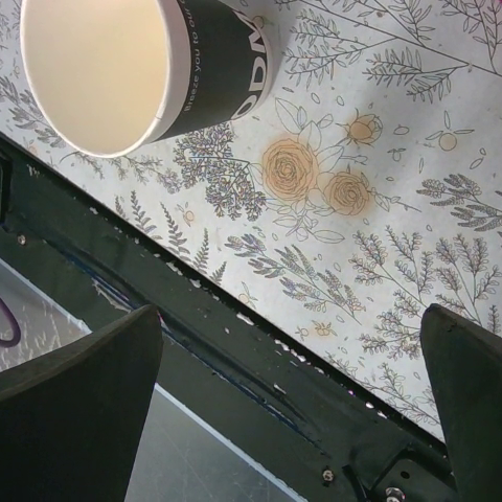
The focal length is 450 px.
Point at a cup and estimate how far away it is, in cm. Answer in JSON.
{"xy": [149, 68], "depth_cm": 18.5}
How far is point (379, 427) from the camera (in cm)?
31.5
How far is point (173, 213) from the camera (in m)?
0.343
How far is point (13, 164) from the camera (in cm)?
41.0
